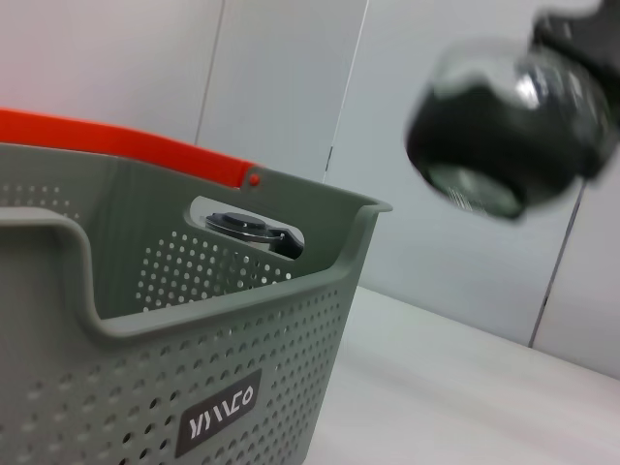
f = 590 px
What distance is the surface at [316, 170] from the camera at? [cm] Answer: 95.5 cm
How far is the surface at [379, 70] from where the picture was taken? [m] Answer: 0.936 m
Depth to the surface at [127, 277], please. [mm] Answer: 498 mm
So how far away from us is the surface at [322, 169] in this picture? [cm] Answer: 97.3 cm
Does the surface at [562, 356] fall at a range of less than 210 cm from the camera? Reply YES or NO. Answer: YES
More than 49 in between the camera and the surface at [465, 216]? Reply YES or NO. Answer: NO
